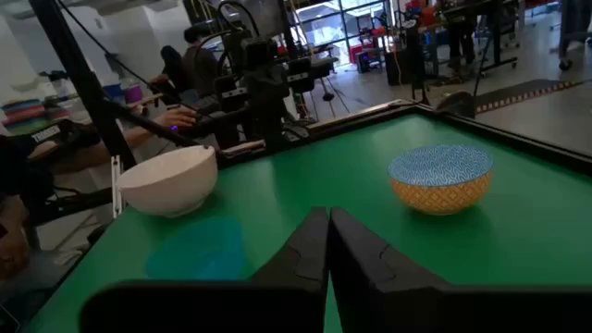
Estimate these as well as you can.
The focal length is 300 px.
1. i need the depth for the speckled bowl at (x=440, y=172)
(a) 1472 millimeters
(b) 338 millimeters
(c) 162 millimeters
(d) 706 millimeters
(b)
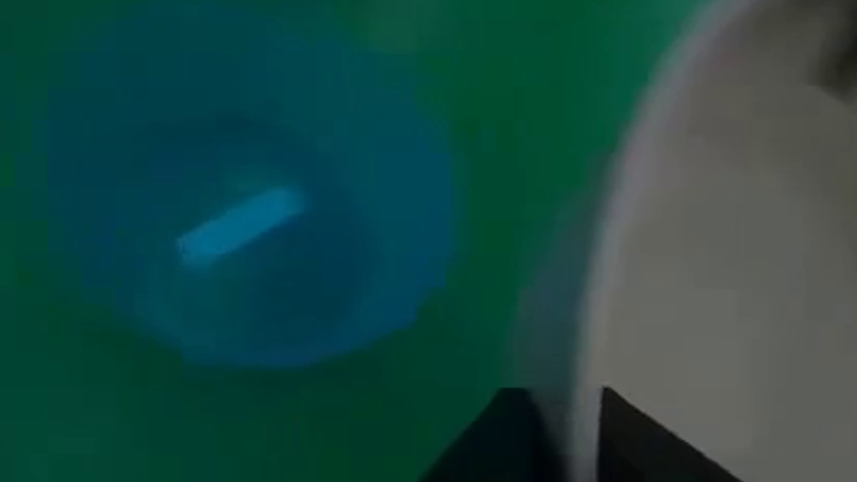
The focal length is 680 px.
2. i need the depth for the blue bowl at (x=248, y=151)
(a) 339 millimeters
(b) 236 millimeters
(b)
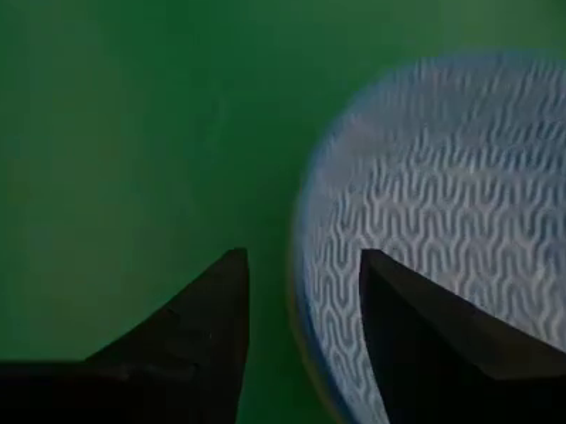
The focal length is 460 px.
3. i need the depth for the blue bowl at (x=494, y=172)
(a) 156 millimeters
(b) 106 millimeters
(a)
